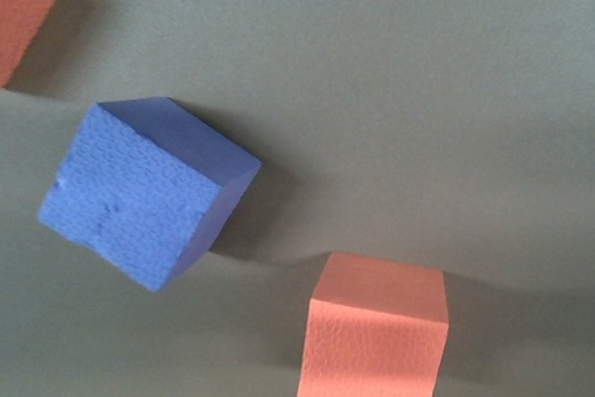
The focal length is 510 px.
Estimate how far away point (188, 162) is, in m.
0.202
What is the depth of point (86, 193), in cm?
20.6
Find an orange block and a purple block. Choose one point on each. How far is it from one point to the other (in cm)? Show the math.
Orange block: pixel (376, 333), depth ≈ 21.3 cm
Purple block: pixel (149, 187), depth ≈ 20.3 cm
Offset in the image plane ≈ 10.9 cm
Depth offset = 21.3 - 20.3 = 1.0 cm
Distance = √(offset in the image plane² + depth offset²) = √(10.9² + 1.0²) = 10.9 cm
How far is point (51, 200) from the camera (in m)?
0.208
